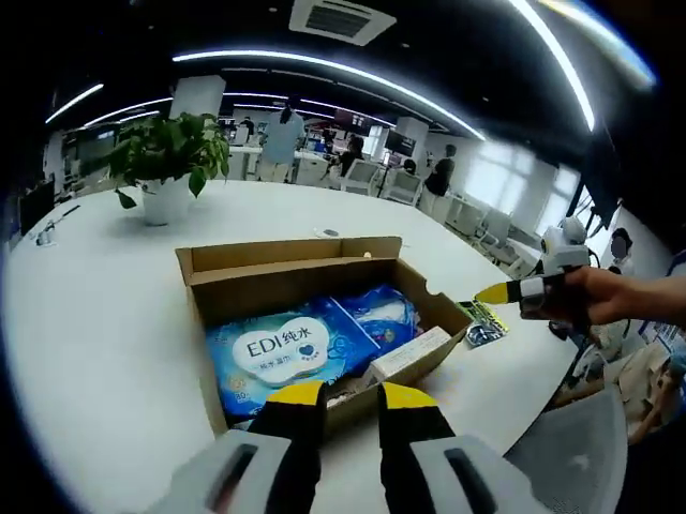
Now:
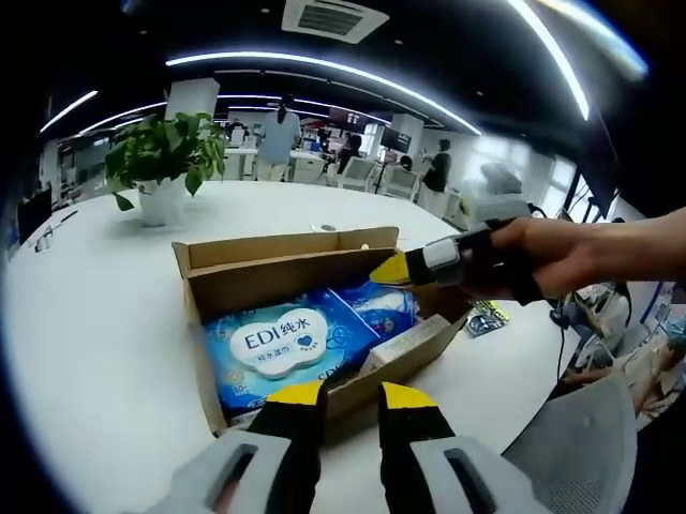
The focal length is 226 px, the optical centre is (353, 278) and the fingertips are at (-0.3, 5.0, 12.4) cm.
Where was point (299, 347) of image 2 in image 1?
[301, 357]
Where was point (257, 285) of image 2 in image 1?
[260, 293]
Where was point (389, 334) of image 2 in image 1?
[390, 346]
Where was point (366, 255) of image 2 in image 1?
[368, 265]
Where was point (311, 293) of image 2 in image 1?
[313, 302]
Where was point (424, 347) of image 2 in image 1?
[425, 360]
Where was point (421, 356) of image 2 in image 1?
[421, 367]
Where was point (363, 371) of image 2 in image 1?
[364, 381]
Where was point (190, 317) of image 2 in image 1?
[192, 323]
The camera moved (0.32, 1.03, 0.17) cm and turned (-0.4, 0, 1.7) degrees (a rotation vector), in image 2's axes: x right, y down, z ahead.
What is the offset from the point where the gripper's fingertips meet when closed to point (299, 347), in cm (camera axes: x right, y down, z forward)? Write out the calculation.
Match in image 1: (301, 357)
Lens distortion: small
Without the rotation = (301, 357) rotated by (0.4, 0, -1.7) degrees = (303, 357)
Disparity in y = 357 - 347 = 10 px
Pixels from centre = 357 - 278 = 79 px
Depth = (focal length * move down - pixels from centre * move ahead) / disparity = (226 * 1.03 - 79 * 0.17) / 10 = (232.78 - 13.43) / 10 = 219.35 / 10 = 21.9 cm
Right of the camera ~ -5.5 cm
Down from the camera ~ 7.1 cm
Offset = (right, down, depth) - fingertips = (-5.5, 7.1, 21.9) - (-0.3, 5.0, 12.4) = (-5.2, 2.1, 9.5) cm
If I closed now, would that point be between the fingertips? no
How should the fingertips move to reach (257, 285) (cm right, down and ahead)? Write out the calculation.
Match in image 1: (260, 293)
Lens distortion: small
Without the rotation = (260, 293) rotated by (0.4, 0, -1.7) degrees = (261, 294)
Disparity in y = 294 - 285 = 9 px, too small to triangulate
Depth ~ 23.5 cm
Right of the camera ~ -10.6 cm
Down from the camera ~ 0.7 cm
Offset = (right, down, depth) - fingertips = (-10.6, 0.7, 23.5) - (-0.3, 5.0, 12.4) = (-10.3, -4.3, 11.1) cm
If I closed now, would that point be between the fingertips? no
